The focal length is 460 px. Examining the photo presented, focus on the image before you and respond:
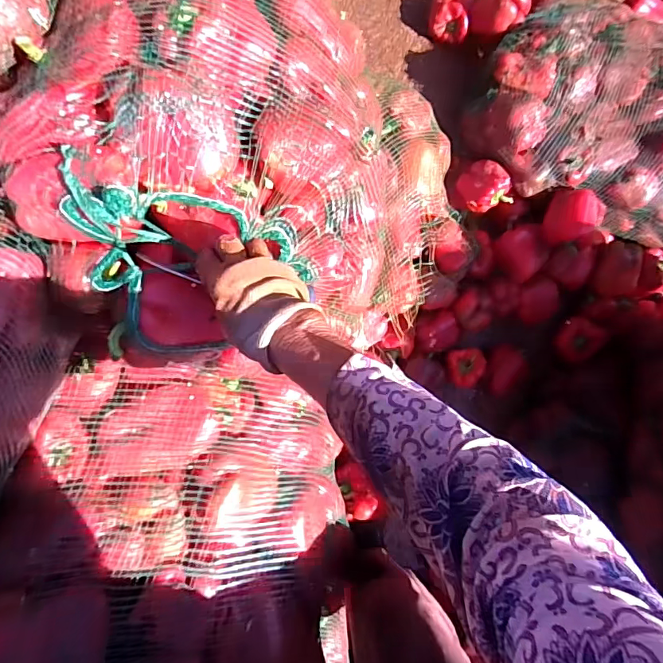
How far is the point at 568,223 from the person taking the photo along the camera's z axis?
867mm

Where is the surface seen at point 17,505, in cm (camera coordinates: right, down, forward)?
(-31.3, 17.2, 49.7)

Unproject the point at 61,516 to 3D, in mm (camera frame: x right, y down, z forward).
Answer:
(-274, 187, 507)

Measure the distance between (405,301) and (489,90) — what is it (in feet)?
1.580

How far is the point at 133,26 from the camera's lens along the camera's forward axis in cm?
43.6

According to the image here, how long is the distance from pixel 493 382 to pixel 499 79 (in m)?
0.616

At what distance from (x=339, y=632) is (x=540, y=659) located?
0.691m

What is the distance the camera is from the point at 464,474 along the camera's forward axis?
0.268 metres

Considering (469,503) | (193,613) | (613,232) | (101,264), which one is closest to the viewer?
(469,503)

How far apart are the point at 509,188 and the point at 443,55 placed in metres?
0.371

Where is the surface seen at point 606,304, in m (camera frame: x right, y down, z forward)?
(0.600, -0.061, 0.962)

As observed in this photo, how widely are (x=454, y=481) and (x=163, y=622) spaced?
41.7cm

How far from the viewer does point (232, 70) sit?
0.456 meters

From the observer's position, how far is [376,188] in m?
0.541

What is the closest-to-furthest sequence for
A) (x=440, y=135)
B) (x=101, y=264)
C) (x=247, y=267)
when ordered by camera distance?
(x=247, y=267), (x=101, y=264), (x=440, y=135)

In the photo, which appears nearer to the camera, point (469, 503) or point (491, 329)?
point (469, 503)

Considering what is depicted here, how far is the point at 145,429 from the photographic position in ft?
1.807

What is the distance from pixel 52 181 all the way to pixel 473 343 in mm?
756

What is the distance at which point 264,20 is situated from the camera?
466 millimetres

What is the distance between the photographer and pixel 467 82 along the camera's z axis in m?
0.984

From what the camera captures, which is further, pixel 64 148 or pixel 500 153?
pixel 500 153

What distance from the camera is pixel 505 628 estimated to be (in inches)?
8.50

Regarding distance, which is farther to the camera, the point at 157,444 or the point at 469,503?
the point at 157,444
